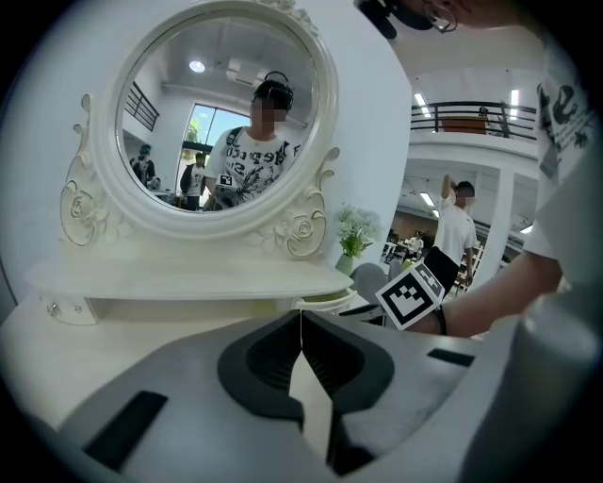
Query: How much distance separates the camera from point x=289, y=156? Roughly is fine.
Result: 0.30 m.
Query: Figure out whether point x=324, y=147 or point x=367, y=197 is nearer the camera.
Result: Point x=324, y=147.
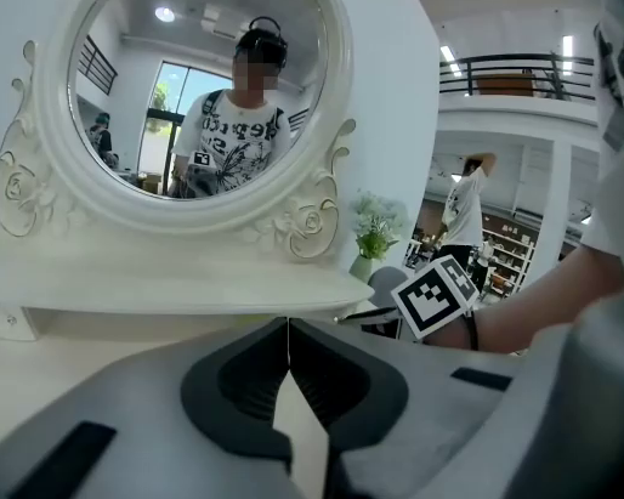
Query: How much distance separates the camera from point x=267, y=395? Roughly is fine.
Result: 0.08 m.
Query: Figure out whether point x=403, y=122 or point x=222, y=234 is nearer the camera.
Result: Point x=222, y=234.
